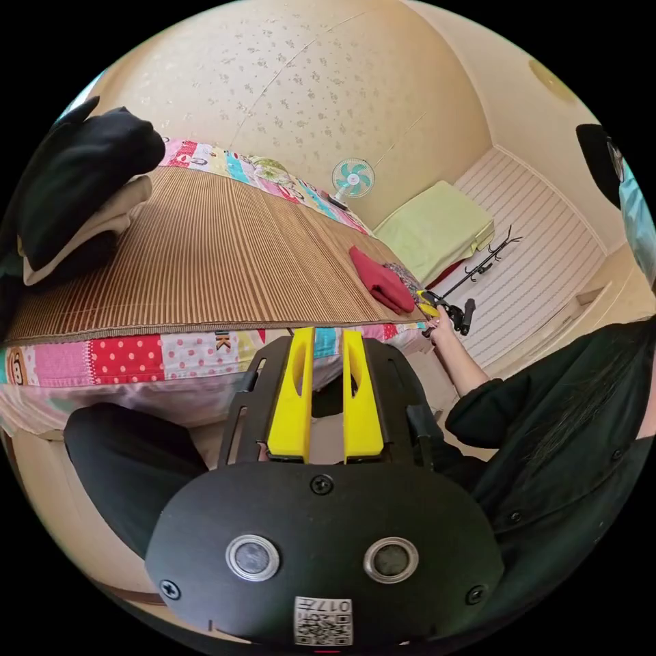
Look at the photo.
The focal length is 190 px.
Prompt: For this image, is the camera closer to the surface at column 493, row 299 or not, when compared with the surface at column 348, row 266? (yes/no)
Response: no

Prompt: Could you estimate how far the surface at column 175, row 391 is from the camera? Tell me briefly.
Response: It's about 0.217 m away.

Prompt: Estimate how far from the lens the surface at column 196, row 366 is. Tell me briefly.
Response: Somewhere near 0.229 m.

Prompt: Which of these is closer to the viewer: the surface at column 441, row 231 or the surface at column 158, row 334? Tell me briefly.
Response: It's the surface at column 158, row 334.

